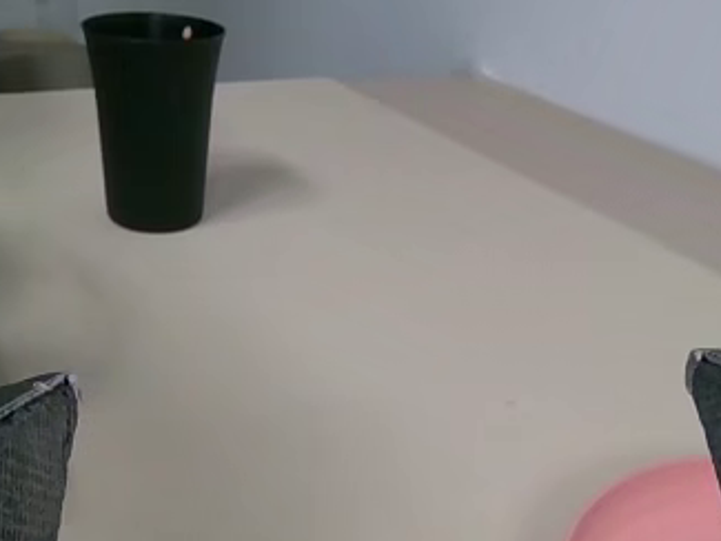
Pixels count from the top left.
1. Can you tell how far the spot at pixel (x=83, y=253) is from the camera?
49.0cm.
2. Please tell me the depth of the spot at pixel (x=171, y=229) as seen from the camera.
52.5cm.
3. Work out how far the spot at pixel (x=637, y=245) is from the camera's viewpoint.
58.1cm.
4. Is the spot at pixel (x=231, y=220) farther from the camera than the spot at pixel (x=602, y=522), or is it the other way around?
The spot at pixel (x=231, y=220).
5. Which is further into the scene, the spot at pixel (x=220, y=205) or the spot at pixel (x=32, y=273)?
The spot at pixel (x=220, y=205).
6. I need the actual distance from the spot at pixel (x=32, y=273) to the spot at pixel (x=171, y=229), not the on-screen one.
9.3cm.
